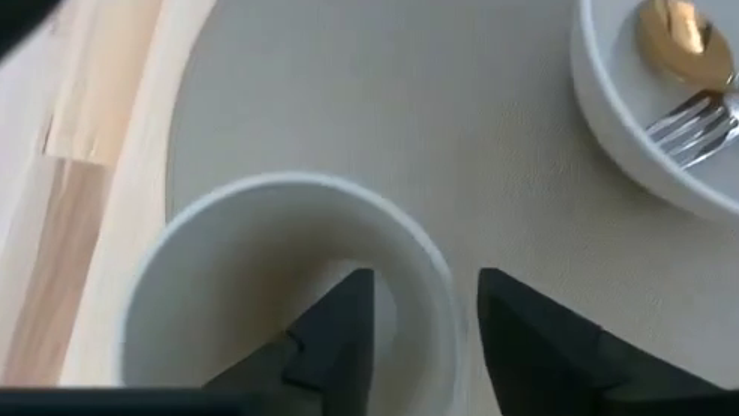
is the point at (x=329, y=355) further away than 9.3 centimetres from cam
Write 1 for yes and 0 for no. Answer: 0
is the point at (x=729, y=72) further away than 8 centimetres from cam
Write 1 for yes and 0 for no. Answer: 1
is the point at (x=355, y=350) further away than 17 centimetres from cam
Write 1 for yes and 0 for no. Answer: 0
is the point at (x=539, y=347) further away than 10 centimetres from cam
Write 1 for yes and 0 for no. Answer: 0
is the point at (x=538, y=56) further away than 57 centimetres from cam
Write 1 for yes and 0 for no. Answer: 0
is the point at (x=47, y=368) further away than 46 centimetres from cam
Write 1 for yes and 0 for no. Answer: 0
How far is the point at (x=104, y=370) from me, looking through this camera? Reply in plain English. Answer: In this image, the depth of the point at (x=104, y=370) is roughly 22.4 centimetres.
